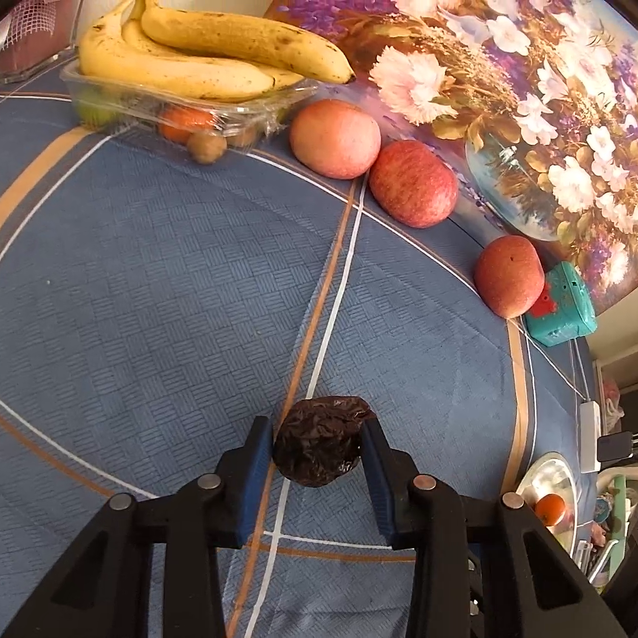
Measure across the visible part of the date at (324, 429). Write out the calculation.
Actual span: about 4.2 cm
Endpoints: (303, 486), (338, 395)
Apparent span = sqrt((338 - 303)^2 + (486 - 395)^2) = 97 px
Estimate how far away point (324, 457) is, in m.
0.12
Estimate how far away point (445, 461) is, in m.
0.18
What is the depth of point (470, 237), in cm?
29.6
